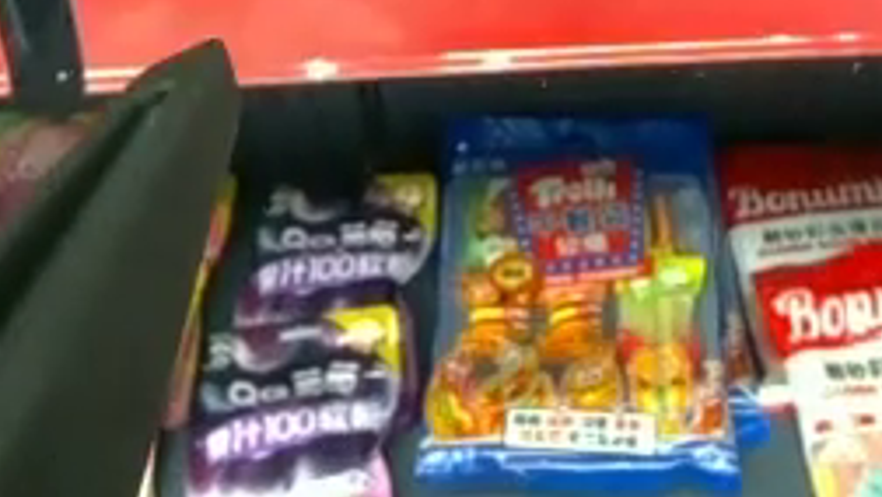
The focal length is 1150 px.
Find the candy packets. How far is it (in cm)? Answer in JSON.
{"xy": [603, 313], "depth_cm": 60.9}
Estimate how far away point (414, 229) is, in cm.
66.3
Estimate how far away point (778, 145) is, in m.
0.726
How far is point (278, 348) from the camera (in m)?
0.617
